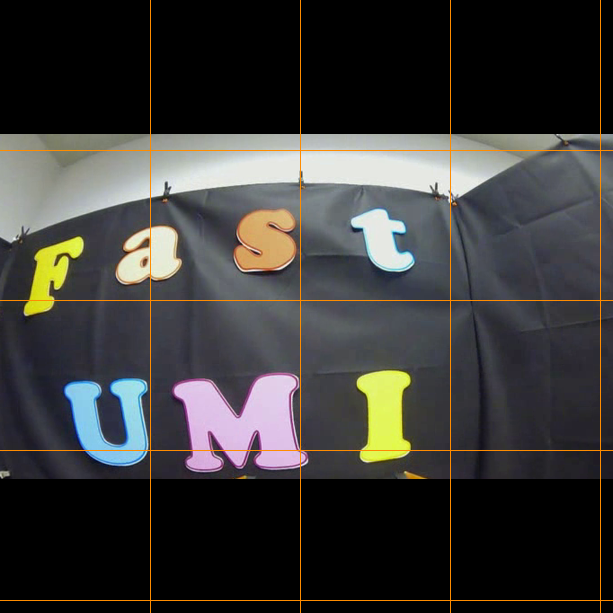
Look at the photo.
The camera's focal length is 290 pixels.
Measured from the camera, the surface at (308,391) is 81.0 centimetres away.
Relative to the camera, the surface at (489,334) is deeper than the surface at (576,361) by 33.3 centimetres.
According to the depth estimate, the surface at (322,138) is 126.4 centimetres from the camera.
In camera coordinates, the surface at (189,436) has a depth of 72.7 centimetres.
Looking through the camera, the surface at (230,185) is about 110.0 centimetres away.
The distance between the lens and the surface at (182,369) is 79.9 centimetres.
